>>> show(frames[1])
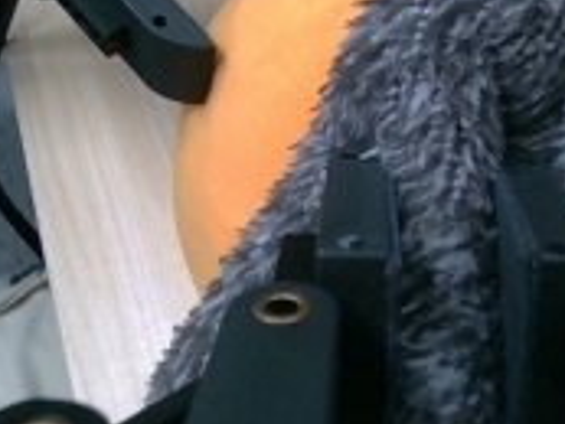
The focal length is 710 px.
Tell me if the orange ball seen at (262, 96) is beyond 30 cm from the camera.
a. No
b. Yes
a
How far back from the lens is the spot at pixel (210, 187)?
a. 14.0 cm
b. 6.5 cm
a
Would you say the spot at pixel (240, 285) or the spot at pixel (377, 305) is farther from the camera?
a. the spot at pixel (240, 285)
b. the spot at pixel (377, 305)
a
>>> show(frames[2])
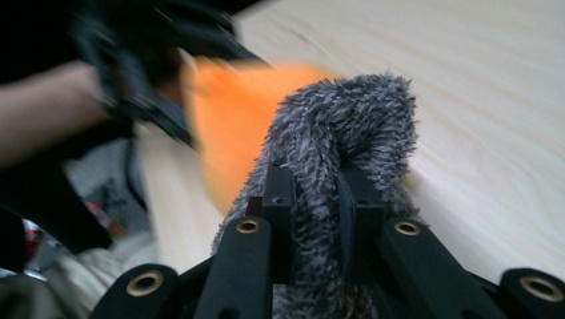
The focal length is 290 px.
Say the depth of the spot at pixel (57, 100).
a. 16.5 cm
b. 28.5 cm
b
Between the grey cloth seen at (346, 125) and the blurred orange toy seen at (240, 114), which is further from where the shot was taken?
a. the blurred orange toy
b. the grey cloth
a
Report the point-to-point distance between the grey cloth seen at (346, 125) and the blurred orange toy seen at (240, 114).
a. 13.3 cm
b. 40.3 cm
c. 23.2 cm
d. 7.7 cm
d
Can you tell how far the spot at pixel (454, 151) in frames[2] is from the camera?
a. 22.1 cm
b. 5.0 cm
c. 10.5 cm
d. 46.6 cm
a
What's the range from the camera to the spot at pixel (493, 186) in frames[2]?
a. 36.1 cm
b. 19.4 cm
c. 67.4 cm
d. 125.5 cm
b
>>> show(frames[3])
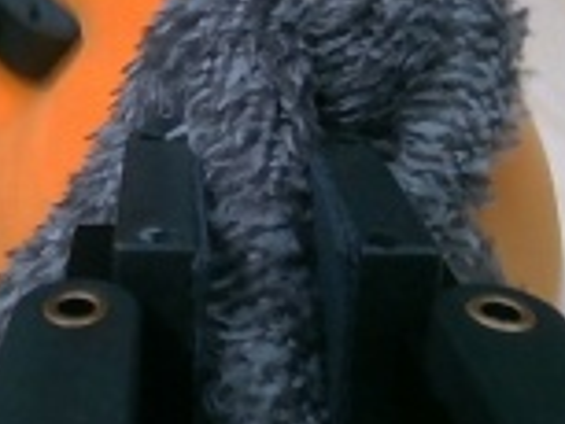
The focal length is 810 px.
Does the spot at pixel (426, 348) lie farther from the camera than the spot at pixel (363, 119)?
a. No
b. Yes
a
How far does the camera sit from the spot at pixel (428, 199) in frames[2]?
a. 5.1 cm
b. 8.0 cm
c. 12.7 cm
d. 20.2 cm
d
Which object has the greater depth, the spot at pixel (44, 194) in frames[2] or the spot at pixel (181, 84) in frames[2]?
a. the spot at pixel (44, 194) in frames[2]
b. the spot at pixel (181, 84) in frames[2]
a
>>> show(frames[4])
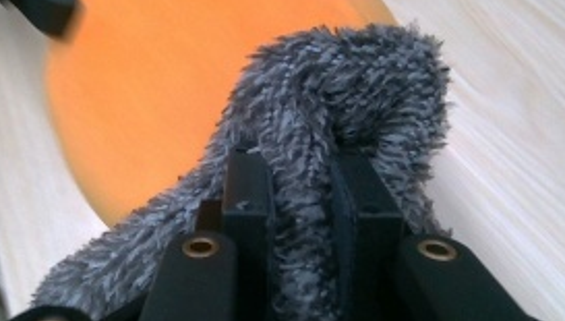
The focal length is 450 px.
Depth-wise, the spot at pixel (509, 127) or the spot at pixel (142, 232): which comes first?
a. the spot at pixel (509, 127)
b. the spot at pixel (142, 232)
b
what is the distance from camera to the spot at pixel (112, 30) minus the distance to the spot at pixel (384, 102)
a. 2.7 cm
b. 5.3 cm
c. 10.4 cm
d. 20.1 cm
a
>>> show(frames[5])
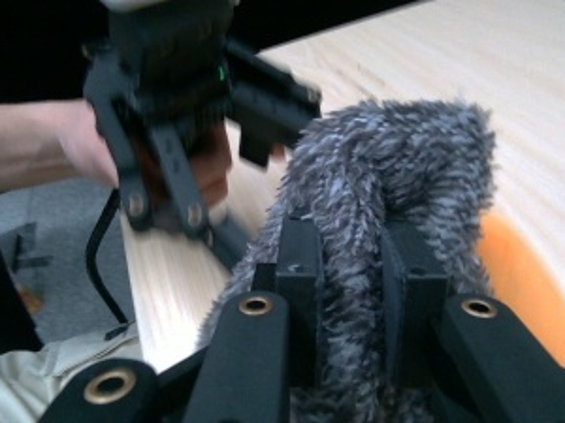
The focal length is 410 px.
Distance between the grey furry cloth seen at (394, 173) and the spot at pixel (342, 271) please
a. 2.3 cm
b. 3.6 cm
a
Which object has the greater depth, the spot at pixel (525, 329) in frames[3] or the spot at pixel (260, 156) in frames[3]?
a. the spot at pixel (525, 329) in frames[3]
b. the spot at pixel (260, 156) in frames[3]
b
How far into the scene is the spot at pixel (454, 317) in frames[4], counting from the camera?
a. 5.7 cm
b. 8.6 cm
a
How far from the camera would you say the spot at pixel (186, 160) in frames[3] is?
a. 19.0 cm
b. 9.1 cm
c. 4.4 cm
b
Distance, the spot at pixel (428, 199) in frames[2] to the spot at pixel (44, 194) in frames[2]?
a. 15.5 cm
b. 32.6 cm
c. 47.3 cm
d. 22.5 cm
c
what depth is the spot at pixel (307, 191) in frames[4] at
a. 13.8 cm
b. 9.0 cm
b
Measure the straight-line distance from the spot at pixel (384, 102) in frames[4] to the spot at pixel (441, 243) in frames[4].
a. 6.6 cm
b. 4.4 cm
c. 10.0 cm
b
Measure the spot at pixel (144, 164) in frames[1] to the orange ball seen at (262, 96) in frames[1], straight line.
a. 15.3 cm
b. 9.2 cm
a
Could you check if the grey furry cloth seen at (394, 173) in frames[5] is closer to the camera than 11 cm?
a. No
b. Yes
b
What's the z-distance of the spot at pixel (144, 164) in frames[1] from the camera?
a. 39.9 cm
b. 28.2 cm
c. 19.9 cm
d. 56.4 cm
b
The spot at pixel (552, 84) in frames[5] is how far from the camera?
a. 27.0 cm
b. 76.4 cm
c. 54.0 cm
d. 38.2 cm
d
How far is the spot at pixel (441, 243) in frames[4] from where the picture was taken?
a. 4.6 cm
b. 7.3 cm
b
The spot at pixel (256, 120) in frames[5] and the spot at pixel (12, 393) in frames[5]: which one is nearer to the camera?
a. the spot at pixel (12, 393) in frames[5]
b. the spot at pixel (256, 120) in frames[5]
b
